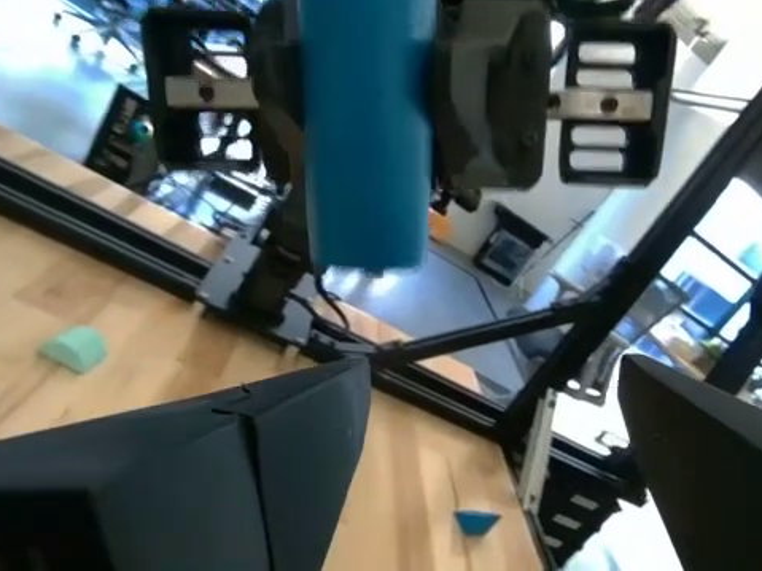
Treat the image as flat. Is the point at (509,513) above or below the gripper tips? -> Below.
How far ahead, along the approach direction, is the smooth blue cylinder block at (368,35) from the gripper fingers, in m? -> 0.017 metres.
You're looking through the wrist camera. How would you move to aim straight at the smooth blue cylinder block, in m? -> Left: 0.026 metres and up: 0.068 metres.
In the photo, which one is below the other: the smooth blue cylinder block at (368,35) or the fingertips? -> The fingertips.
